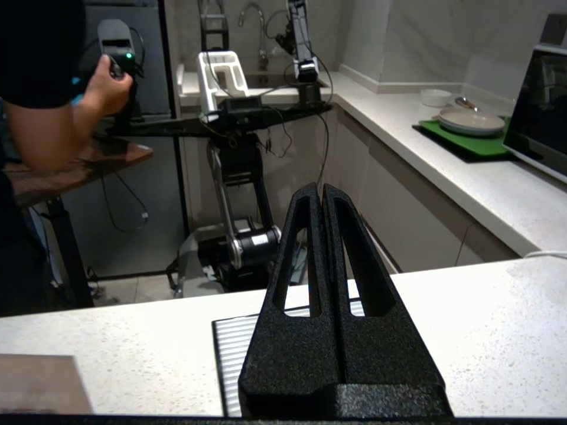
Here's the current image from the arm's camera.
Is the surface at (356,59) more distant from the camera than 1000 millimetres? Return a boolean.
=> True
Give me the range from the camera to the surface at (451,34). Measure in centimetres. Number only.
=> 152.7
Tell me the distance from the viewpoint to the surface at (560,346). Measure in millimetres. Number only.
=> 479
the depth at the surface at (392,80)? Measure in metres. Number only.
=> 1.604
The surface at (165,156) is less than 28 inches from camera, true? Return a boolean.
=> False
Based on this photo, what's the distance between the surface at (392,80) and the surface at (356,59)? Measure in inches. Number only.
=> 11.5
